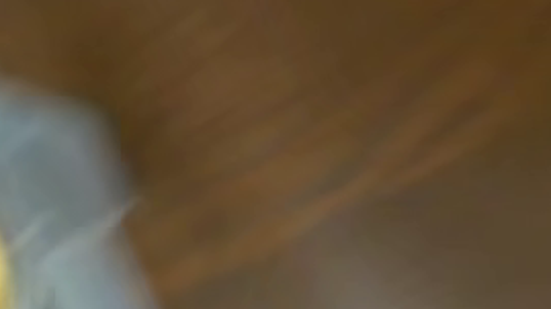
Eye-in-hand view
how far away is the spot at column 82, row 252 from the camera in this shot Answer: approximately 0.381 meters
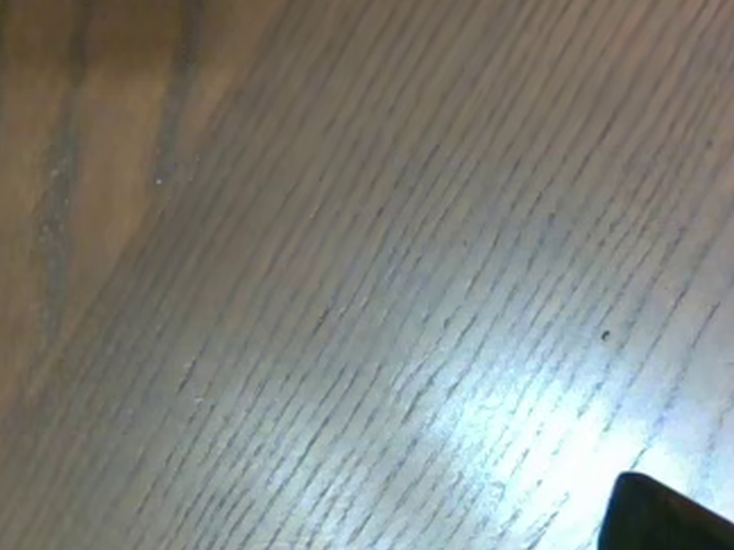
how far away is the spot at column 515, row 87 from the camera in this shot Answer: approximately 0.185 meters
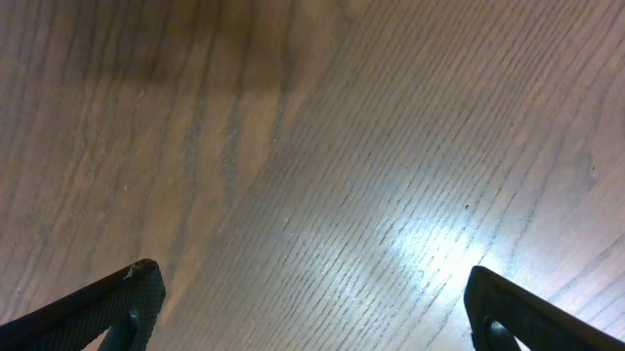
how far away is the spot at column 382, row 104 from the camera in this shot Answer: approximately 0.177 meters
